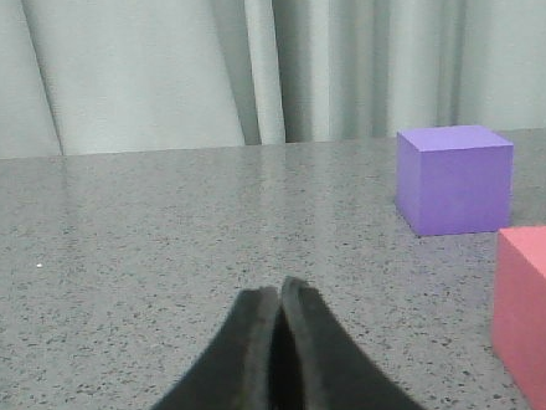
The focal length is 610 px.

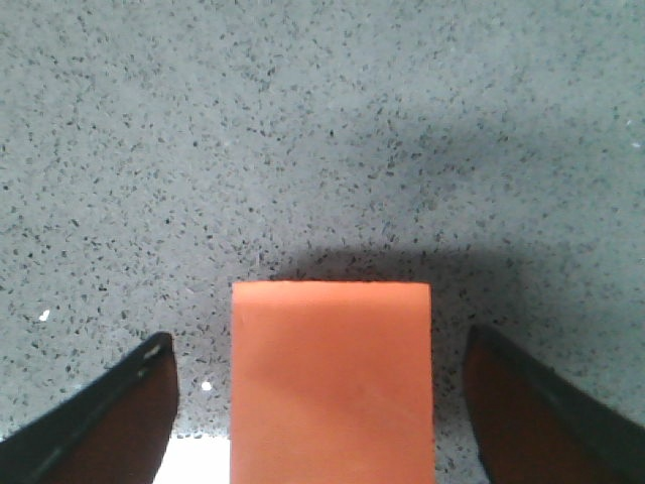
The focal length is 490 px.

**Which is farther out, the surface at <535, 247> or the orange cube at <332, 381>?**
the surface at <535, 247>

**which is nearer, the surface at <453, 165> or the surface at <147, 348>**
the surface at <147, 348>

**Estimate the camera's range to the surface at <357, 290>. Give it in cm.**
about 14.9 centimeters

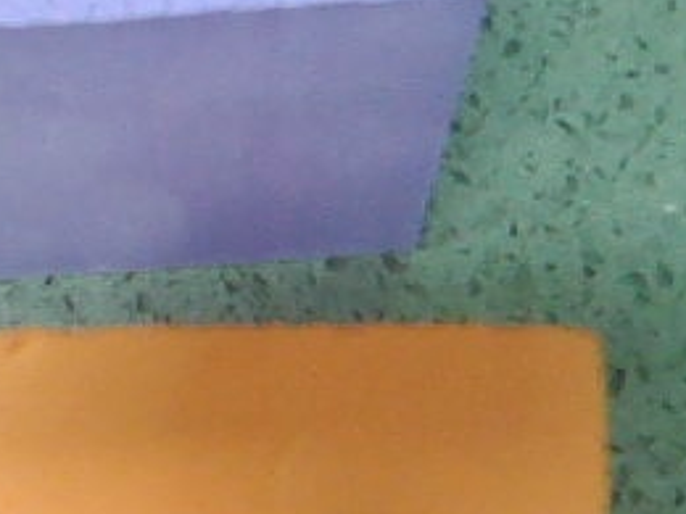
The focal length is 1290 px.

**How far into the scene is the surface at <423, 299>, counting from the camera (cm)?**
about 16.6 centimeters

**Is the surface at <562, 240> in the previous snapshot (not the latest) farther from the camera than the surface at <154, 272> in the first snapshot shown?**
nope

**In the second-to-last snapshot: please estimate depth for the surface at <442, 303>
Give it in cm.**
about 20.9 centimeters

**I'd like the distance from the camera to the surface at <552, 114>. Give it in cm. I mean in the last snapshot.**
about 17.7 centimeters

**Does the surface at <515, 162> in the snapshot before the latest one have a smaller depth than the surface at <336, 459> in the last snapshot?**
nope

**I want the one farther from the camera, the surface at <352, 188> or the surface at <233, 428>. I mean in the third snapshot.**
the surface at <352, 188>

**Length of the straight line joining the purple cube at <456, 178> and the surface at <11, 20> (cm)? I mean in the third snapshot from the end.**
about 46.3 centimeters

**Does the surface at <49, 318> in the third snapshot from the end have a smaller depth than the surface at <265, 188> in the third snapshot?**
nope

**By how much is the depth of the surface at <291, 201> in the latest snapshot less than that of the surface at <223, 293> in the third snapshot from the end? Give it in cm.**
20.0 centimeters

